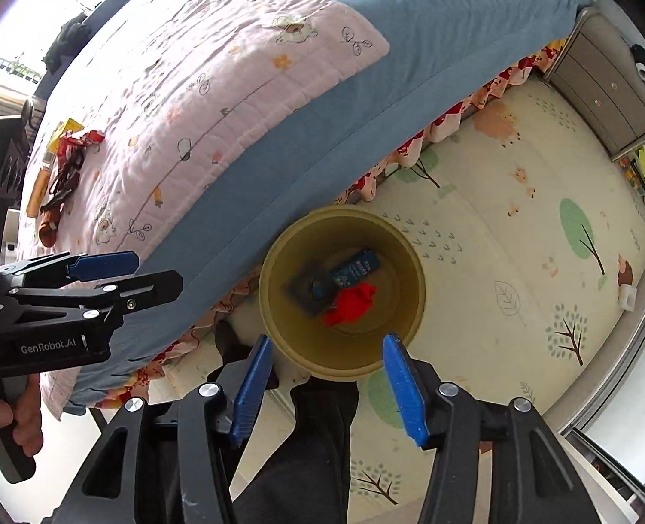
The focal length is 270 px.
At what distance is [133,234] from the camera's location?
0.830 feet

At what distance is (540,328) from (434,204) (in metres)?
0.473

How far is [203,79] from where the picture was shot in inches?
8.38

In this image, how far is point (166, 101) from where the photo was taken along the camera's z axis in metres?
0.223

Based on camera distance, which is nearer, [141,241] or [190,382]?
[141,241]

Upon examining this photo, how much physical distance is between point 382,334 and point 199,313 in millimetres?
415

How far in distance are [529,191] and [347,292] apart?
2.024ft

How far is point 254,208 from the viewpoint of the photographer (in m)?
0.363

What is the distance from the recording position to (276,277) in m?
0.483

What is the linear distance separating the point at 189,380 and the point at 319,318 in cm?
55.6

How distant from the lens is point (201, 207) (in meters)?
0.288

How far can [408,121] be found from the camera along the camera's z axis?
39.1 cm

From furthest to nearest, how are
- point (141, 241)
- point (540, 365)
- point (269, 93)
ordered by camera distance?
point (540, 365), point (141, 241), point (269, 93)

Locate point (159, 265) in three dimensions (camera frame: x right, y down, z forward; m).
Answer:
(-0.227, 0.002, 0.317)

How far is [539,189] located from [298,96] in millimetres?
748

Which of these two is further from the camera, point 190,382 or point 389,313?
point 190,382

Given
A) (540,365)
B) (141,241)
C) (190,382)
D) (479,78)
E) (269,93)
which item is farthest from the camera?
(190,382)

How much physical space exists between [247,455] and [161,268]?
767 millimetres

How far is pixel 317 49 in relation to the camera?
0.204 m

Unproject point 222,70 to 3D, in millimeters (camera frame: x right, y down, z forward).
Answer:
(-105, -202, 209)

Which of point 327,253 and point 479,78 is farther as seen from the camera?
point 327,253

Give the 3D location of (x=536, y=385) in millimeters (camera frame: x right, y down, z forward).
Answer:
(630, 355, 520)

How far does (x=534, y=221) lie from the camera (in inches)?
22.29
